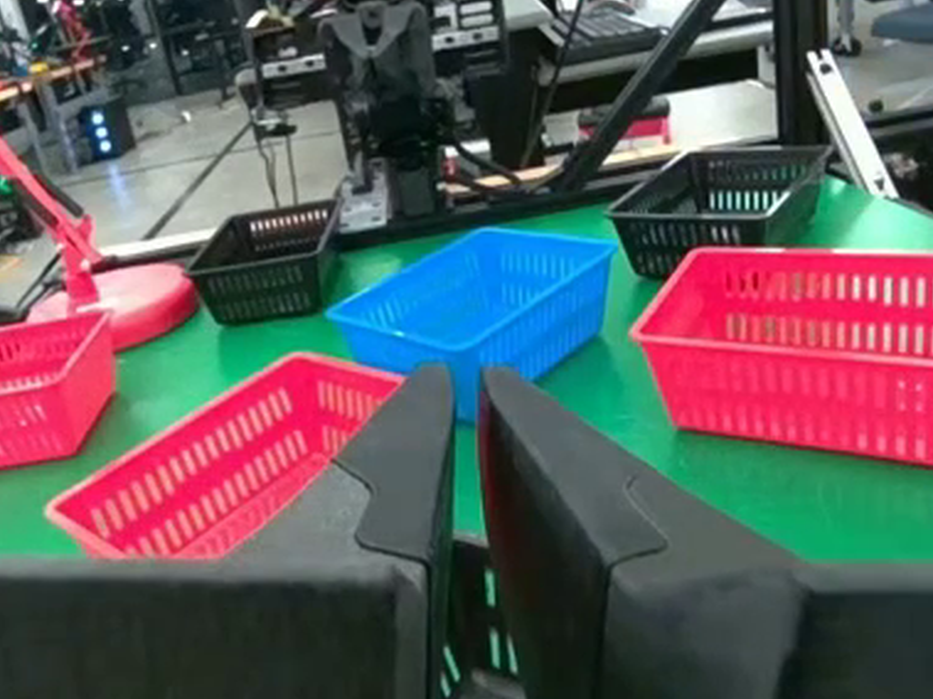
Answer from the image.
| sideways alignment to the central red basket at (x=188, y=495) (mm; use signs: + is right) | -106 |
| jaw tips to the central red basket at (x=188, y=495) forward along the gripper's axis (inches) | 9 |
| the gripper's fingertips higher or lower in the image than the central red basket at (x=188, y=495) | higher |
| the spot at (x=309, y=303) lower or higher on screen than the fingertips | higher |
